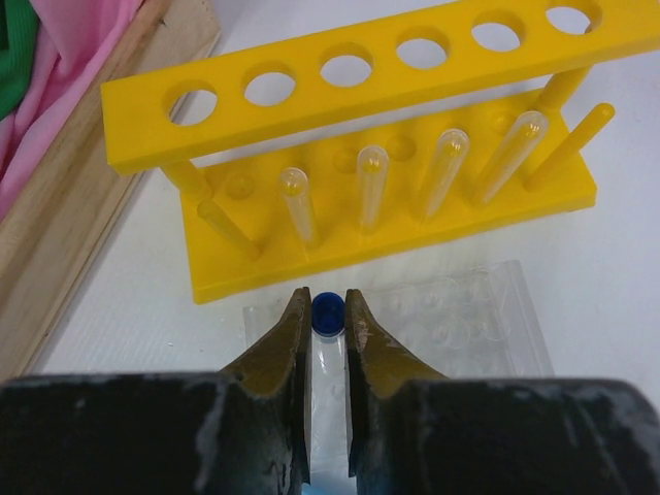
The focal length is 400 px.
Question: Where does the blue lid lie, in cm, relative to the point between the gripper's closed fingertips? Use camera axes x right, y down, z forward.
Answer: [0.0, 0.0, -1.5]

